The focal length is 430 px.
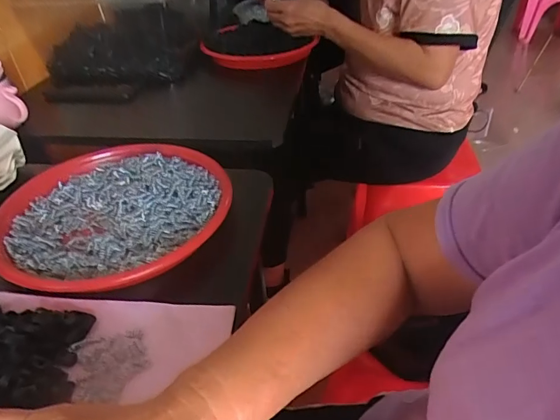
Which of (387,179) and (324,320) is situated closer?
(324,320)

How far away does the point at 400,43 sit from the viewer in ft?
2.564

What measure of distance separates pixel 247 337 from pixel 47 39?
0.837m

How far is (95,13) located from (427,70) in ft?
2.315

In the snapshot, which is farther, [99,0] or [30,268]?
[99,0]

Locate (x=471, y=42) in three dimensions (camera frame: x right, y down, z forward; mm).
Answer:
(340, -296, 757)

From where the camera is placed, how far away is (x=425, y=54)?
0.757 m

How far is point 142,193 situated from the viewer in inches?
18.58

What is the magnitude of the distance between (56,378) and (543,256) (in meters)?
0.334

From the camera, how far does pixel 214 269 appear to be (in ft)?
2.038

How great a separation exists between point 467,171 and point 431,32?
14.87 inches

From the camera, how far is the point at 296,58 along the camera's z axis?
2.720 ft

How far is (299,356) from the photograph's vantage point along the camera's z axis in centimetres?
28.6

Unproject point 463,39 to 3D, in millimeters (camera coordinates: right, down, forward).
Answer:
(316, -293, 734)

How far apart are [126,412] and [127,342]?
0.110 m

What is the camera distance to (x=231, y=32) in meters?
0.922

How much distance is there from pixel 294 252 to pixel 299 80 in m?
1.284

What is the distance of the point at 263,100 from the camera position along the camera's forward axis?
3.074 feet

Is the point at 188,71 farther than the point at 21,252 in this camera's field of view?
Yes

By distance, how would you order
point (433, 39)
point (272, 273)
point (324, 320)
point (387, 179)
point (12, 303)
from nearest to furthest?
point (324, 320)
point (12, 303)
point (433, 39)
point (387, 179)
point (272, 273)

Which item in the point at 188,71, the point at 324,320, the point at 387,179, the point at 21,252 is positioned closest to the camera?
the point at 324,320

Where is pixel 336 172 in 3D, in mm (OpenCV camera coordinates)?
(128, -86, 974)

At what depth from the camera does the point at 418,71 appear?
0.801 m
